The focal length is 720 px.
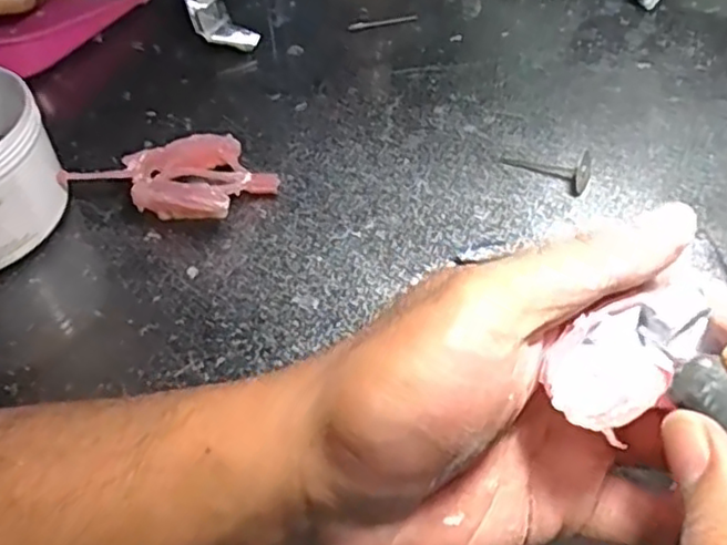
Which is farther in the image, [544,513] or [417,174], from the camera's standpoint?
[417,174]

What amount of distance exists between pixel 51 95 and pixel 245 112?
4.95 inches

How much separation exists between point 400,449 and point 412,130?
0.794 ft

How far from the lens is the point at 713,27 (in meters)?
0.445

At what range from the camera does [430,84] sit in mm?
414

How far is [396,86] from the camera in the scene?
0.414m

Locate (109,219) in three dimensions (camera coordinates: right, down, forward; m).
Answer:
(-0.123, -0.027, 0.353)

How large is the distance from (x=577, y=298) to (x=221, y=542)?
0.112m

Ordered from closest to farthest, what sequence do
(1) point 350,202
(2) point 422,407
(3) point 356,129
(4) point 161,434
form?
1. (2) point 422,407
2. (4) point 161,434
3. (1) point 350,202
4. (3) point 356,129

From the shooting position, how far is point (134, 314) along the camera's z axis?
1.032ft

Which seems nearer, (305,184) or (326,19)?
(305,184)

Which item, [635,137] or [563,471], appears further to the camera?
[635,137]

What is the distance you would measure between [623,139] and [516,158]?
0.062 m

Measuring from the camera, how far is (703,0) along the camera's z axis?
0.469 meters

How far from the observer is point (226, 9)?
1.548ft

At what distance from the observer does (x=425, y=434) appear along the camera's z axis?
0.179 meters

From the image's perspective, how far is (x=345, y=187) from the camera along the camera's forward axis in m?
0.360

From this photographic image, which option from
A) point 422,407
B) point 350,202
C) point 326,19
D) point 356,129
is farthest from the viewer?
point 326,19

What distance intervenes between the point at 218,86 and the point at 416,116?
0.400 feet

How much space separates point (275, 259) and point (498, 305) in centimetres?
16.8

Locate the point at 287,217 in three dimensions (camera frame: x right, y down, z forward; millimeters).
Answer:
(-37, -28, 349)

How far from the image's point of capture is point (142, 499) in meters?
0.192

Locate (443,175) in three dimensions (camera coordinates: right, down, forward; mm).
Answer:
(42, -51, 364)
